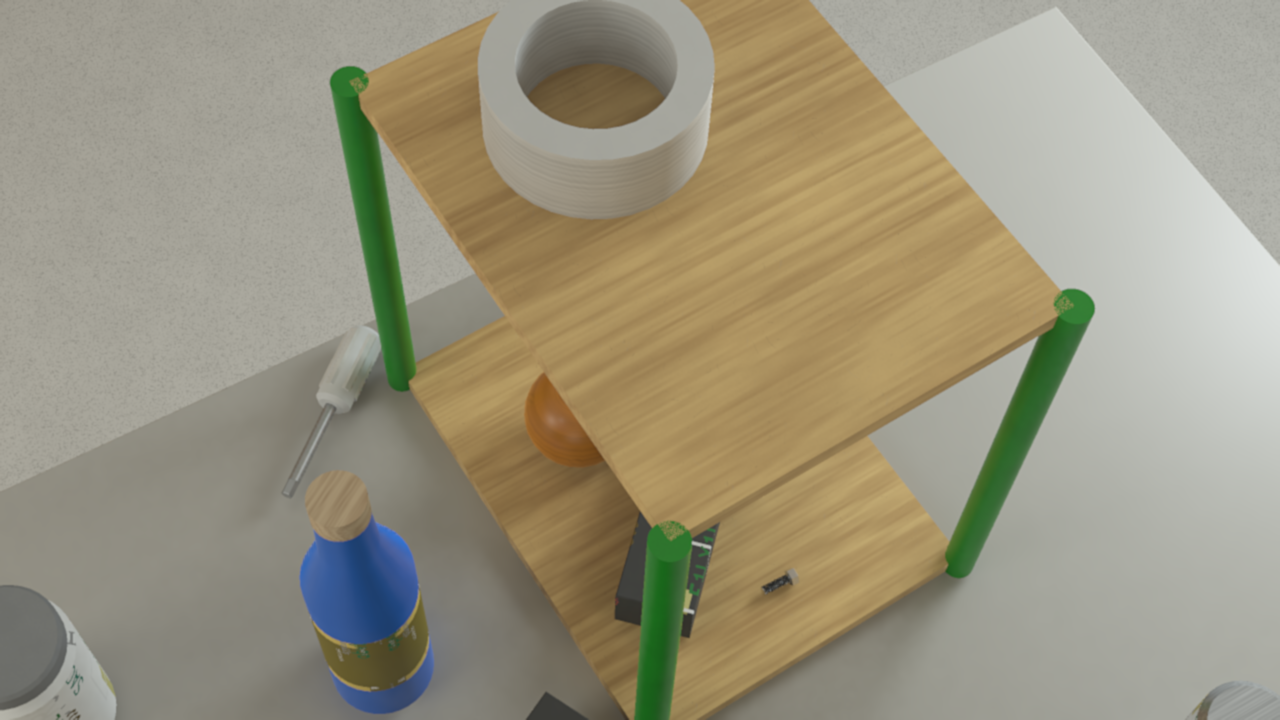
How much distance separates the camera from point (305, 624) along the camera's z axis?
42.73 inches

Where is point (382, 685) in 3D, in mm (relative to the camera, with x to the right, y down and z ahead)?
(-143, 181, 1018)

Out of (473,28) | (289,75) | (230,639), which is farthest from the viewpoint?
(289,75)

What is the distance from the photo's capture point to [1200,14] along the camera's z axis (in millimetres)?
2555

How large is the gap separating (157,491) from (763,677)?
0.388 m

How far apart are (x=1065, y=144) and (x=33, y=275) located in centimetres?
147.3

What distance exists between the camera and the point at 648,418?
0.815 m

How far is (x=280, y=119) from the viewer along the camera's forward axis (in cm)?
242.5

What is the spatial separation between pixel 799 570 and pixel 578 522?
0.448 feet

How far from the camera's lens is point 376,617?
0.938m

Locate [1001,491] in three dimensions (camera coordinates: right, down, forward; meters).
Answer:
(0.198, 0.072, 1.003)

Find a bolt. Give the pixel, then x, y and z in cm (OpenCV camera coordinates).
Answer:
(781, 581), at (8.4, 13.2, 108.7)

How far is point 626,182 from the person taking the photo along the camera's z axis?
0.843 meters

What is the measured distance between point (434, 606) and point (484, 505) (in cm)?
7.2

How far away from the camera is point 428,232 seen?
7.689 ft

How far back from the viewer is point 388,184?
2378mm

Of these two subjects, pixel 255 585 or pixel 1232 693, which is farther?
pixel 255 585

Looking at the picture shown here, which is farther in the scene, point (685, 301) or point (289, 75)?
point (289, 75)
